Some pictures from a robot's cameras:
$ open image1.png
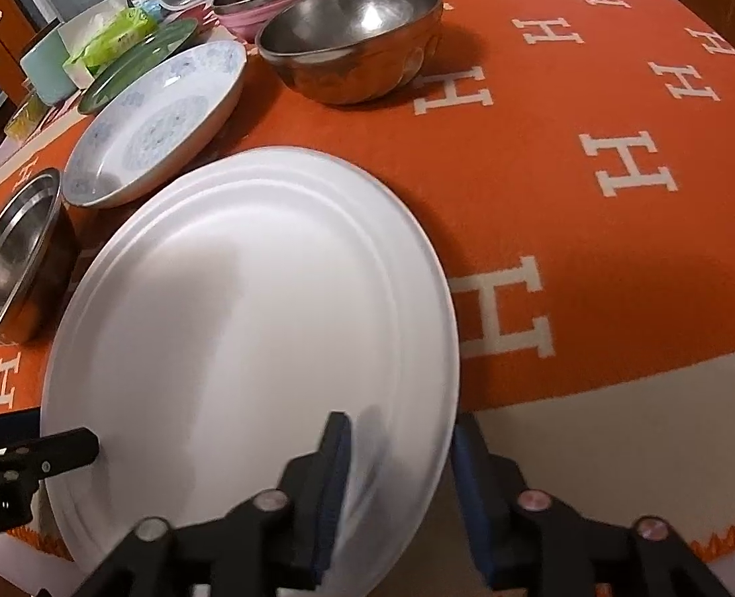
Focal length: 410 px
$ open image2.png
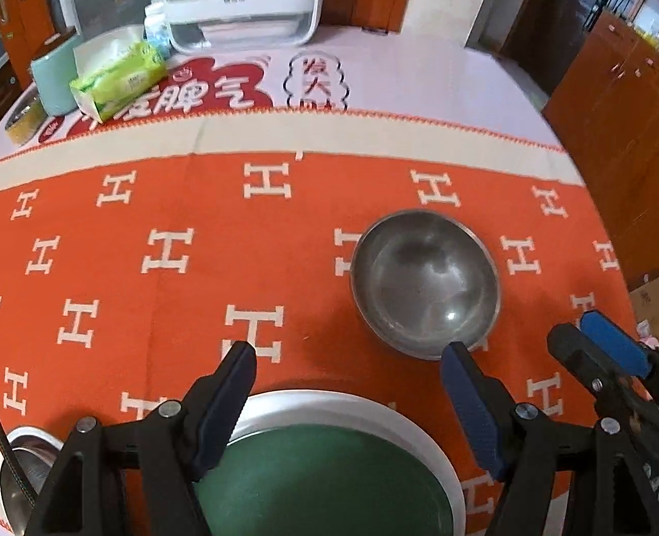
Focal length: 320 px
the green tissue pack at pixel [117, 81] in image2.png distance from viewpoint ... 30.1 cm
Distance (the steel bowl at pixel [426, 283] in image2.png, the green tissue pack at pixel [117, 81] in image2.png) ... 46.0 cm
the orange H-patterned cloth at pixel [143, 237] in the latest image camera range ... 25.9 cm
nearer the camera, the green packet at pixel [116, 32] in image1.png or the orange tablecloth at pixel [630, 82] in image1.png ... the orange tablecloth
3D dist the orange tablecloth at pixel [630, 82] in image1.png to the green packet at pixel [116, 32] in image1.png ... 62.2 cm
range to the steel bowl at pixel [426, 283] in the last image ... 23.2 cm
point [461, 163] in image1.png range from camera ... 19.0 cm
